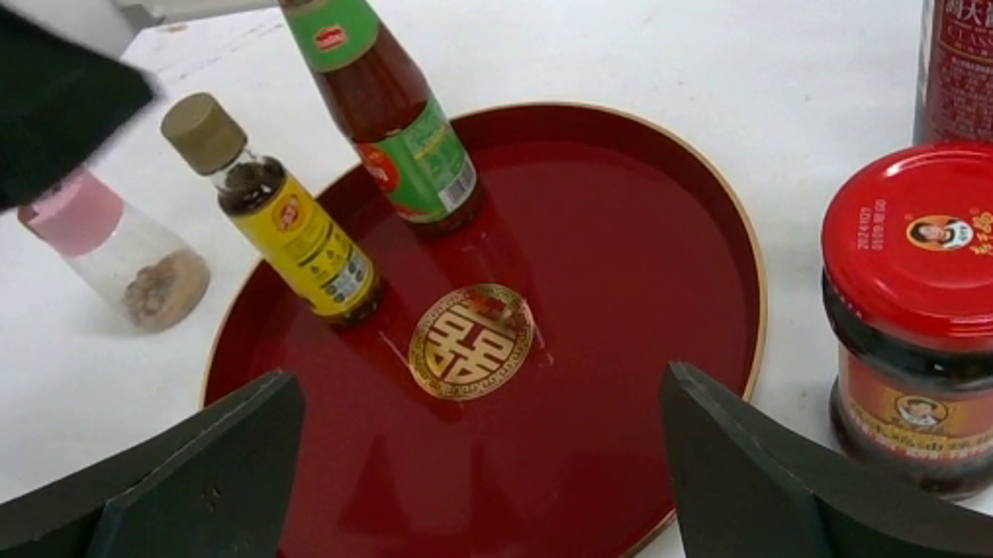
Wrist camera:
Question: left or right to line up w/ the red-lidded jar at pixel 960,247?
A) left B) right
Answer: B

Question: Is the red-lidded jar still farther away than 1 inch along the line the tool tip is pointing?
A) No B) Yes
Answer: B

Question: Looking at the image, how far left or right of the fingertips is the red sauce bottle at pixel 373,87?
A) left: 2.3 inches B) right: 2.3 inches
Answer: A

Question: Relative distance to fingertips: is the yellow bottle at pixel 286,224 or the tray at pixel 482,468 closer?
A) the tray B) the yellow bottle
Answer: A

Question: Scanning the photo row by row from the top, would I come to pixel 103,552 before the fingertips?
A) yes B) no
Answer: B

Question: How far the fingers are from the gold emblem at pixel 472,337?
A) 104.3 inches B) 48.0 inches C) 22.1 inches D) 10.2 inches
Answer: D

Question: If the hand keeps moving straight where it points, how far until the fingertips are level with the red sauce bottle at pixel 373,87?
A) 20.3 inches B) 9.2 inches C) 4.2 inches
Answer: B

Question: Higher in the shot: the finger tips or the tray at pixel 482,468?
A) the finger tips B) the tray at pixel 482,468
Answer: A

